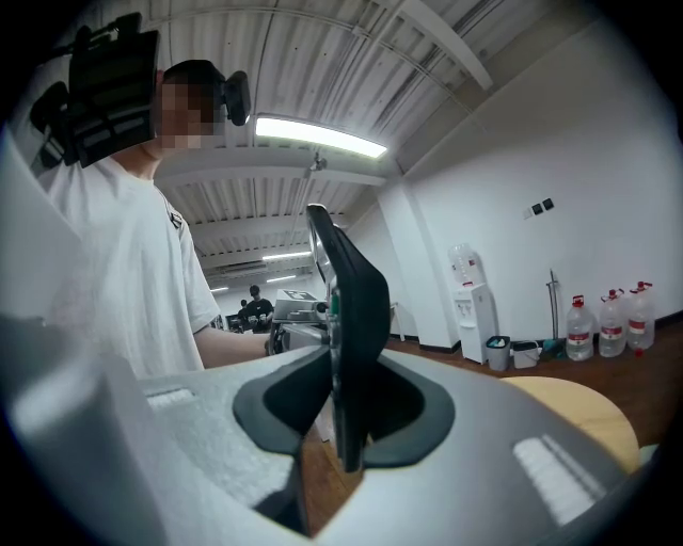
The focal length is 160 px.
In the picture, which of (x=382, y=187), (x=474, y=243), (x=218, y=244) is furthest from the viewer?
(x=218, y=244)

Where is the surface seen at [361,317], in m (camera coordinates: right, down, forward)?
(0.007, 0.023, 0.074)

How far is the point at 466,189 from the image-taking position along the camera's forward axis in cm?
134.3

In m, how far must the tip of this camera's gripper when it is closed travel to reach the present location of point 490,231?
1.858

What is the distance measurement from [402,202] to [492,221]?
105.9cm

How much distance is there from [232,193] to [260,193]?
0.409m

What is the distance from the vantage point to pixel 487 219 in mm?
1244

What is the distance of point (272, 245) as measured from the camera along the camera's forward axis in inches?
158.97

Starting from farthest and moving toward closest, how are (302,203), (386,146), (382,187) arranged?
1. (302,203)
2. (382,187)
3. (386,146)

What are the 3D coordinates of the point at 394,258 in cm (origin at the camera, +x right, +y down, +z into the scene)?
(76.6, -16.0, 249.5)

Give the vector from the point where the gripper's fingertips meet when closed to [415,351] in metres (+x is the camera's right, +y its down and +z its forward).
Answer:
(0.978, 1.103, 1.900)

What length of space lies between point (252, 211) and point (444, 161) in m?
2.864

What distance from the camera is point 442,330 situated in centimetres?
168.2

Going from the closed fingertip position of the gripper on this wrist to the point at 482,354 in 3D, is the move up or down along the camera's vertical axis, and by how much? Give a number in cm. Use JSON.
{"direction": "down", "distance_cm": 76.9}

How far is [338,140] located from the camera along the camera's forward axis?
1.069 m

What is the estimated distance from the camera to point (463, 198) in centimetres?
140.2

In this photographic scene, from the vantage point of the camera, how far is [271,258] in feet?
11.231

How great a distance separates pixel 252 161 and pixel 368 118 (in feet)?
4.206

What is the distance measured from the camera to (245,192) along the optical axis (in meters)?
1.935

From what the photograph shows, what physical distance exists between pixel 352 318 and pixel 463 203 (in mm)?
1956

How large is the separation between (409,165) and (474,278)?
159.3 cm

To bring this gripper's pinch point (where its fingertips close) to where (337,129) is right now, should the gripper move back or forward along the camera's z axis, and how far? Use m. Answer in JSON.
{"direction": "forward", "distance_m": 0.861}

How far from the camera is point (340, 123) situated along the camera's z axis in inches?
52.49

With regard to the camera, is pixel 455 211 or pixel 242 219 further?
pixel 242 219

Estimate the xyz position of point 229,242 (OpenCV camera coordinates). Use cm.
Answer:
(-261.0, -58.8, 315.4)

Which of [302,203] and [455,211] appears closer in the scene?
[455,211]
